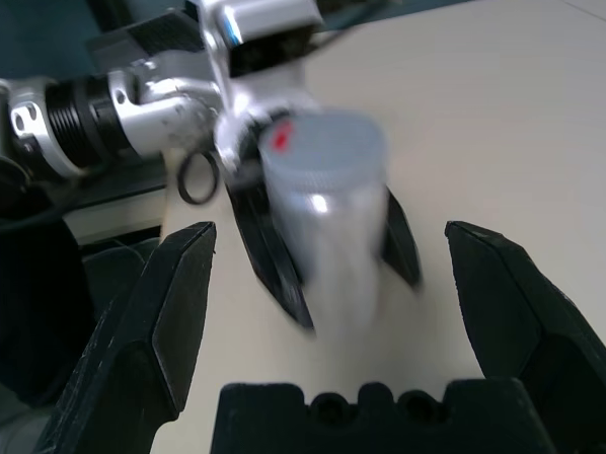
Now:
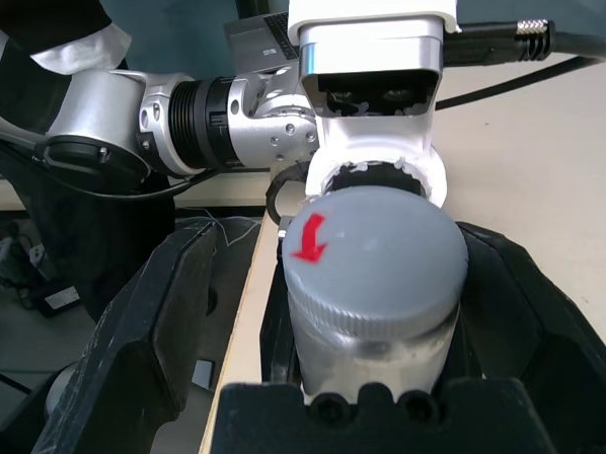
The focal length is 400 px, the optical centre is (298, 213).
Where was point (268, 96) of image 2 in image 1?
[146, 85]
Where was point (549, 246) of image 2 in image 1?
[428, 177]
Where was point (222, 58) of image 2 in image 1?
hidden
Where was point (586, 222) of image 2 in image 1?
[451, 152]
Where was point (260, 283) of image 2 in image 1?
hidden
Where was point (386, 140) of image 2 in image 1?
[262, 96]
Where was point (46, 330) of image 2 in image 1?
out of view
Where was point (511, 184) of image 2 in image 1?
[388, 136]
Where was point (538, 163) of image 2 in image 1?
[406, 114]
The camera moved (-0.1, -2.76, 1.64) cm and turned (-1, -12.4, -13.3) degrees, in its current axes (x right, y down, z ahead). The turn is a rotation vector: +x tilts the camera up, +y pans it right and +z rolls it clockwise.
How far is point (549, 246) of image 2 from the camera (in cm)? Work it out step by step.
Match in image 1: (428, 177)
Lens distortion: small
Corrected for the turn = (428, 177) rotated by (1, 12.4, 13.3) degrees = (539, 211)
Disparity in y = 211 - 246 = -35 px
Pixels from centre = 211 - 213 = -2 px
Depth = (focal length * move down - pixels from centre * move ahead) / disparity = (400 * (-2.76) - (-2) * 1.64) / (-35) = (-1104 - (-3.28)) / (-35) = -1100.72 / (-35) = 31.4 cm
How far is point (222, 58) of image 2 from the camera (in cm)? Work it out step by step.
Match in image 1: hidden, so can't triangulate
Depth ≈ 108.5 cm
